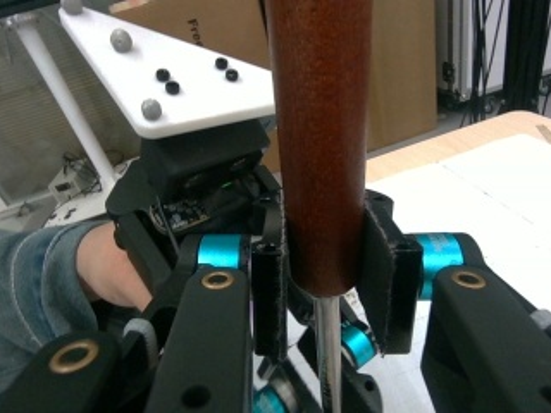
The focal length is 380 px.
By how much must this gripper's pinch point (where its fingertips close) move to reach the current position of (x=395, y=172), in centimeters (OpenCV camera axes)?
(16.2, -5.5, 42.5)

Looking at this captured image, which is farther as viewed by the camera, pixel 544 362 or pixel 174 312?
pixel 174 312

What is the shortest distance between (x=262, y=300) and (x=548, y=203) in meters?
0.43

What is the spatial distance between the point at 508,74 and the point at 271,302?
146.2cm

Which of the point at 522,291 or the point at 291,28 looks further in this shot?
the point at 522,291

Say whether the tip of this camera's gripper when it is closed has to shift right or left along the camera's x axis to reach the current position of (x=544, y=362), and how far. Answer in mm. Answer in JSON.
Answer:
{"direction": "right", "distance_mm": 26}

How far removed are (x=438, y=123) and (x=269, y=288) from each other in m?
2.20

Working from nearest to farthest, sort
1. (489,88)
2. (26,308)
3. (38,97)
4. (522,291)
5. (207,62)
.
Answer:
(207,62) → (26,308) → (522,291) → (489,88) → (38,97)

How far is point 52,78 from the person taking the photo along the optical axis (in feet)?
5.88

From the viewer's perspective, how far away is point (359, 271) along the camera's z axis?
96 millimetres

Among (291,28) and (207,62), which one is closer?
(291,28)

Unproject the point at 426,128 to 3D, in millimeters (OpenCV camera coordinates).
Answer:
(808, -420, 1988)

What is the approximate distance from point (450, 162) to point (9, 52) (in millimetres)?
2549

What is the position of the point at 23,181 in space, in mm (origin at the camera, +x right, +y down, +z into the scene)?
(-1664, -165, 2481)

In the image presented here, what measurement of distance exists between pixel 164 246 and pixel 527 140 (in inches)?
21.12

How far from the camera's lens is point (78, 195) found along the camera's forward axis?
2128 millimetres

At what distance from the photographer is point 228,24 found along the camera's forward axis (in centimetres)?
162.3

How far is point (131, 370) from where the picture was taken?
6.2 cm

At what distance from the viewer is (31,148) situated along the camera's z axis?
2407mm

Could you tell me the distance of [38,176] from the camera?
248.9 cm

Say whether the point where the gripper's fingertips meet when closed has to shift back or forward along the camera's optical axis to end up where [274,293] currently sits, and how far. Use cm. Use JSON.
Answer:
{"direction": "back", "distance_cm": 3.3}

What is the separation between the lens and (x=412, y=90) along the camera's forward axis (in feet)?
6.12

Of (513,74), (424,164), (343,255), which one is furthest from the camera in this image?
(513,74)

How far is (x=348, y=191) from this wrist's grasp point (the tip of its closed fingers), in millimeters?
30

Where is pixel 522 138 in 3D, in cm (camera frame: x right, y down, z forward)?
(34.4, -9.5, 51.2)

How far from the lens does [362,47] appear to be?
0.239 feet
